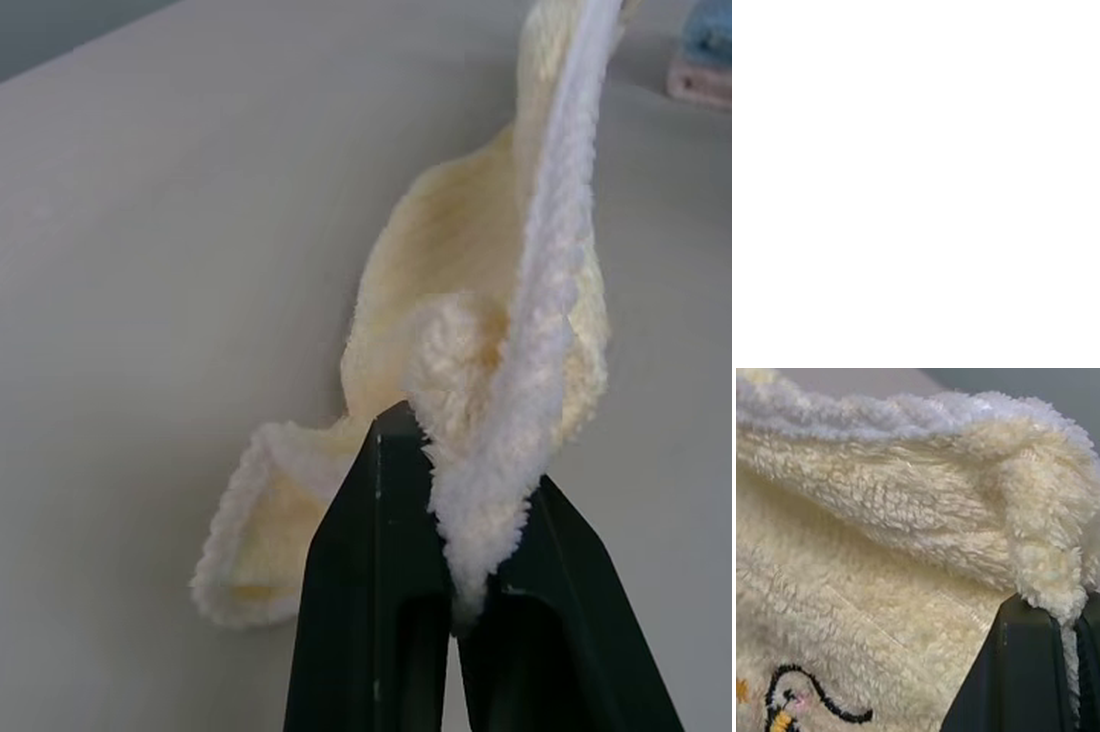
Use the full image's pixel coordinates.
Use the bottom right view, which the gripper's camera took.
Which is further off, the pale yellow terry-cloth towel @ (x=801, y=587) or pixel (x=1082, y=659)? pale yellow terry-cloth towel @ (x=801, y=587)
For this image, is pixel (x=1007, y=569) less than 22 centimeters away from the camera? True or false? true
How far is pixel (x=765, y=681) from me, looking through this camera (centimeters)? 15.0
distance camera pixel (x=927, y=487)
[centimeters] 9.9
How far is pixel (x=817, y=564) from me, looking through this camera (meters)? 0.132
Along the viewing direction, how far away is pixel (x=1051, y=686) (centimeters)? 7.1
